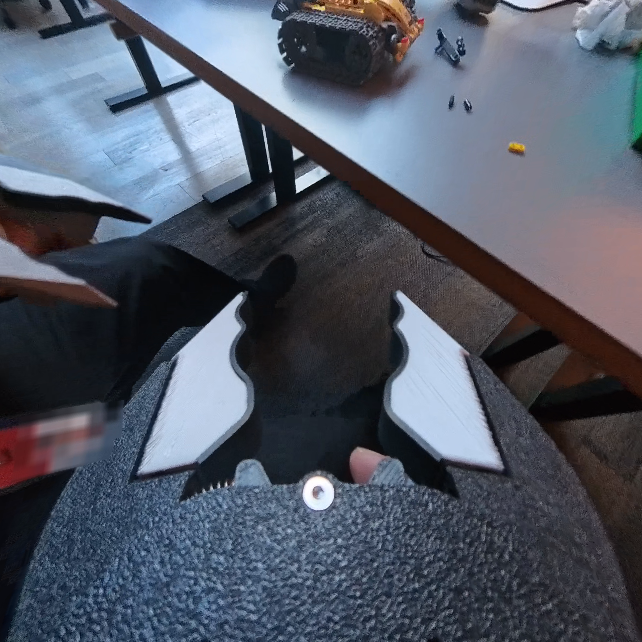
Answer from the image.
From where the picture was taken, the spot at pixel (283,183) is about 1117 millimetres away.
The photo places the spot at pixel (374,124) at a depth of 299 millimetres.
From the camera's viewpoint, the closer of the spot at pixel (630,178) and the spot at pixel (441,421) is the spot at pixel (441,421).
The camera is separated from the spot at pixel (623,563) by 659 millimetres.
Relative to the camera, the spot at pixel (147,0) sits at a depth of 444 millimetres.
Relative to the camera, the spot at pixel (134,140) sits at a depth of 1401 millimetres.
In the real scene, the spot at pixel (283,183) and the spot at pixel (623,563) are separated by 1538 millimetres, point to point.
